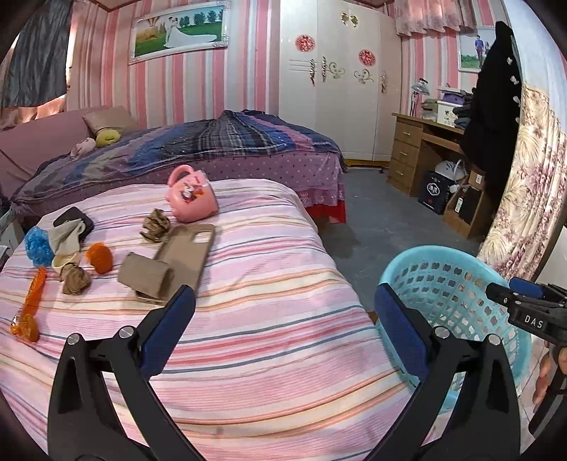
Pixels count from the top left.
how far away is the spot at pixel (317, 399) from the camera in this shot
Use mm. approximately 125 mm
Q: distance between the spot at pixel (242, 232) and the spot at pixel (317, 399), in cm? approximately 23.5 cm
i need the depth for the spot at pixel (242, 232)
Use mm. approximately 308 mm
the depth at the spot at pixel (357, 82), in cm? approximately 198.7 cm
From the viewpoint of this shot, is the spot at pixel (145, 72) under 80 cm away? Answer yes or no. no
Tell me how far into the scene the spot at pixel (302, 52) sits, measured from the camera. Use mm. approximately 1725 mm
